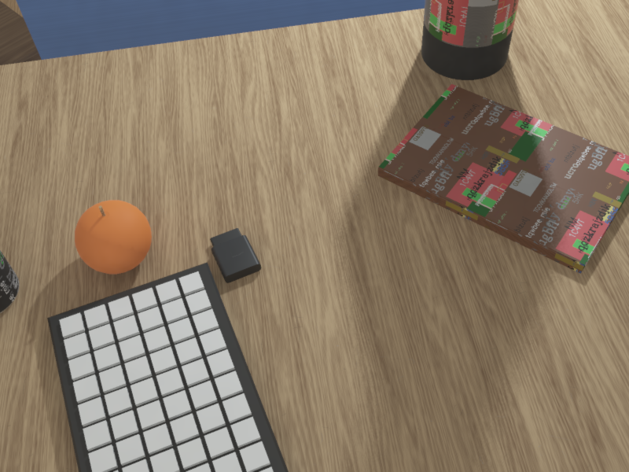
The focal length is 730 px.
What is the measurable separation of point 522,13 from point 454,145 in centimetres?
22.6

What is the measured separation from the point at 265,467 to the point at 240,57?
1.457ft

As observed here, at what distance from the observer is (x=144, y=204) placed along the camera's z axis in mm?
648

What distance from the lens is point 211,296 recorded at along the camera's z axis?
0.57 m

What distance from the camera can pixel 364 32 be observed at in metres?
0.78

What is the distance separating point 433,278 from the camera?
0.58m

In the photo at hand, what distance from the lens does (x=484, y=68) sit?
2.354 feet

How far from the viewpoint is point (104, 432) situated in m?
0.50

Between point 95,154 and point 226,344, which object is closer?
point 226,344

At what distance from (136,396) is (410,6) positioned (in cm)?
82.3

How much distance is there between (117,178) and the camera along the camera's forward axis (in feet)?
2.19

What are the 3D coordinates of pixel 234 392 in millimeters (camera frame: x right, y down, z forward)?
(-56, 110, 514)

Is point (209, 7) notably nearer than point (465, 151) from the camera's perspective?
No

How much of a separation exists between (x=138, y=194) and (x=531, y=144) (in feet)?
1.17

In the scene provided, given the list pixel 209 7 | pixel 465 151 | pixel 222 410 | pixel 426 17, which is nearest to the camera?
pixel 222 410

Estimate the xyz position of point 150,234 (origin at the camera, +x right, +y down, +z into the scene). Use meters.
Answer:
(-0.133, -0.001, 0.592)

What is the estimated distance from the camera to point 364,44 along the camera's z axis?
76.9 centimetres
